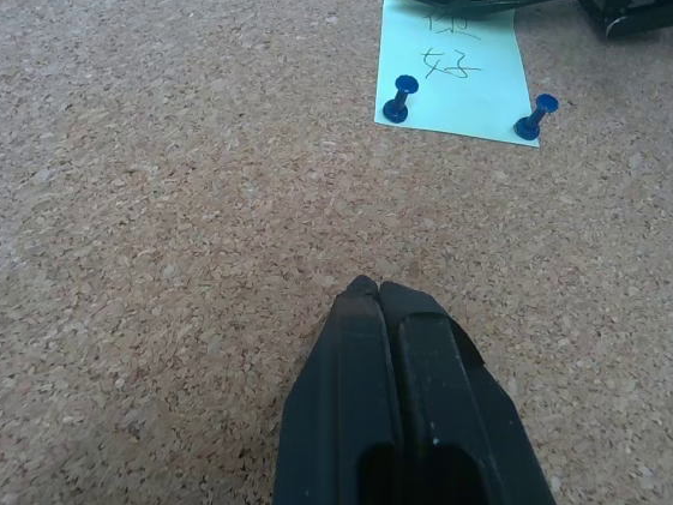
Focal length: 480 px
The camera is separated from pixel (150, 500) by 3 in.
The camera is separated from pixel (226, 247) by 4 in.
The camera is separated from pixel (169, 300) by 4 in.
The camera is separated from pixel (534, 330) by 4 in.
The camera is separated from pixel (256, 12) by 7 in.
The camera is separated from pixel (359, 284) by 4 in.
